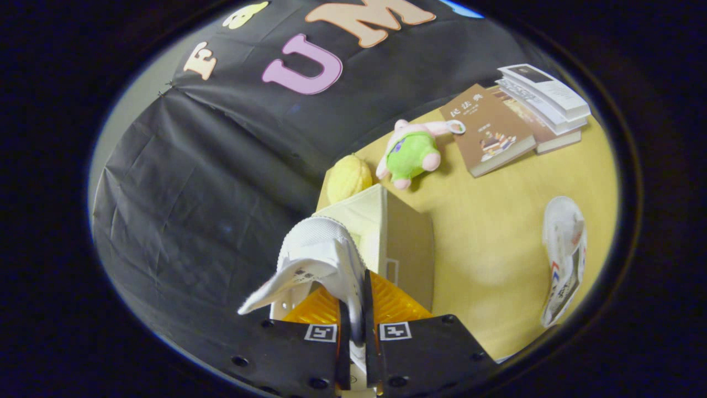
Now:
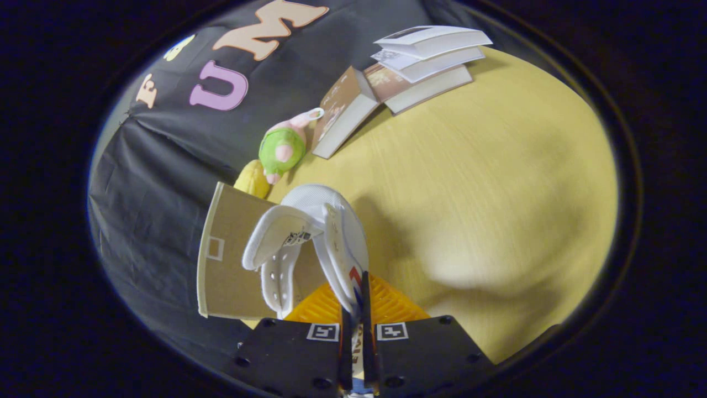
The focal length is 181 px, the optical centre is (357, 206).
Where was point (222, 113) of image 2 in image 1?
[302, 97]
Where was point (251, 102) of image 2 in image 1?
[338, 91]
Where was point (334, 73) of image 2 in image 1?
[436, 80]
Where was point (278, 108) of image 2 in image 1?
[368, 104]
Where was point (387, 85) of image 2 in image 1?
[533, 125]
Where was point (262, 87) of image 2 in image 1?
[354, 77]
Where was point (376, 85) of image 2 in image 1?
[520, 121]
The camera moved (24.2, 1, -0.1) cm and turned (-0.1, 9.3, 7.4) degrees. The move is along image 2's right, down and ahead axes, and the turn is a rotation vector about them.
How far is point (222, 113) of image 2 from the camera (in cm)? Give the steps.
Match in image 1: (302, 97)
Lens distortion: too large to triangulate
Depth by eye ≈ 56.9 cm
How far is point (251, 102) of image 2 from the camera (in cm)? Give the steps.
Match in image 1: (338, 91)
Lens distortion: too large to triangulate
Depth by eye ≈ 57.4 cm
